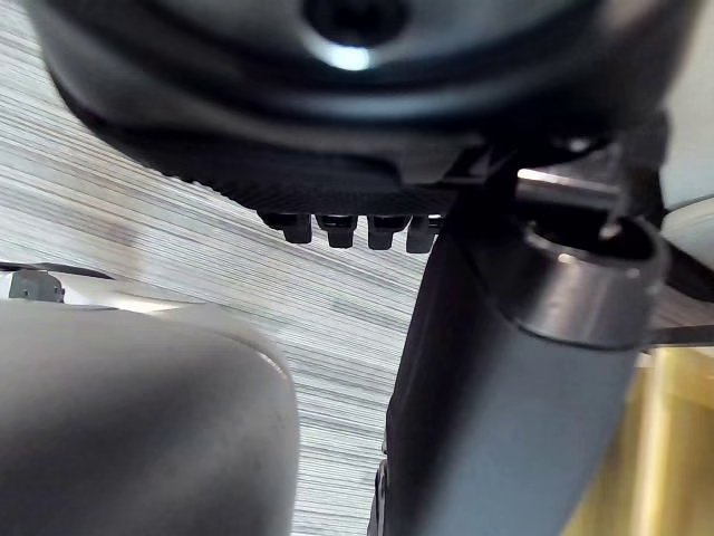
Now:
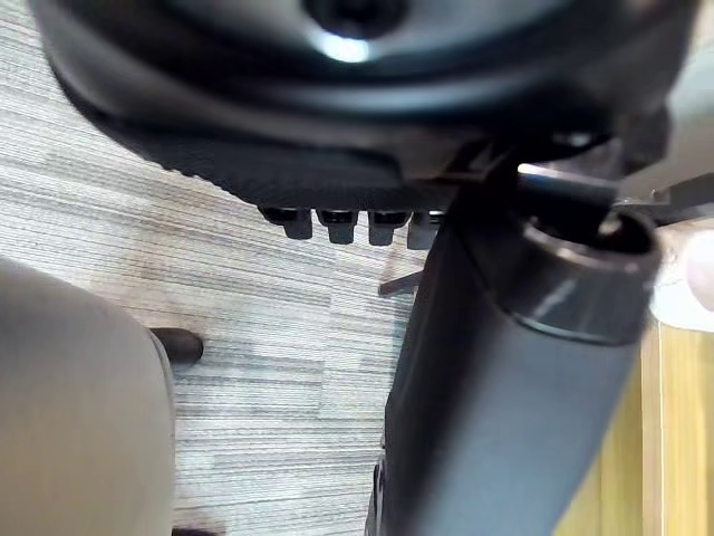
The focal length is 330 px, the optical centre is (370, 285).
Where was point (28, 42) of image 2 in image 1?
hidden
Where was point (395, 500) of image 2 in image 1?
on the gripper
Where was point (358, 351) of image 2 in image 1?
hidden
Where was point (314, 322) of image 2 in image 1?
hidden
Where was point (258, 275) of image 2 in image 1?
hidden
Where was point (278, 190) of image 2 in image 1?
on the gripper
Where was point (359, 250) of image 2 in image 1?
hidden
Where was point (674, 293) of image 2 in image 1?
out of view
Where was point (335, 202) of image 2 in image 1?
on the gripper
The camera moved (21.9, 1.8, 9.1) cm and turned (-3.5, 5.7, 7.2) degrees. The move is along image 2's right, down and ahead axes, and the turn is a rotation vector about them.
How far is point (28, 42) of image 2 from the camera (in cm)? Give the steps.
Match in image 1: hidden, so can't triangulate
Estimated depth ≈ 43.4 cm
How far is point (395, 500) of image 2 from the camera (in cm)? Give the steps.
Match in image 1: it moves with the camera, so can't triangulate
Estimated depth ≈ 5.7 cm
